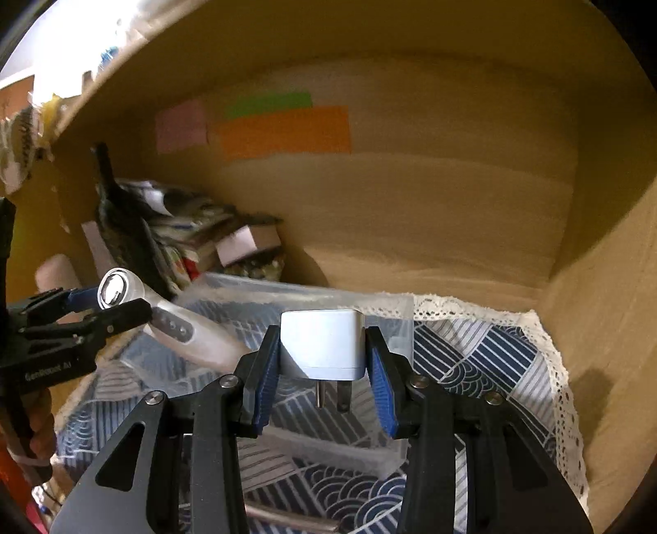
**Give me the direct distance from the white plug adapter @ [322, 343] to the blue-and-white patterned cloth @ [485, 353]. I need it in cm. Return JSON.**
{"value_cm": 25.2}

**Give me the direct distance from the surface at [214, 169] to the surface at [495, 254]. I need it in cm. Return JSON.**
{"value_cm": 45.5}

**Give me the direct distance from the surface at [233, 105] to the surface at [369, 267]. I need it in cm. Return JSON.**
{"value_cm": 32.5}

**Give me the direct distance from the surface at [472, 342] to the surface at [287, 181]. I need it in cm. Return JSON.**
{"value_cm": 33.0}

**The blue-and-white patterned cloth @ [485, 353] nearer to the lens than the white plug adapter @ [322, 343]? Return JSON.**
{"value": false}

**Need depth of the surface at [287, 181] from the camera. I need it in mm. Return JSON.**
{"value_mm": 350}

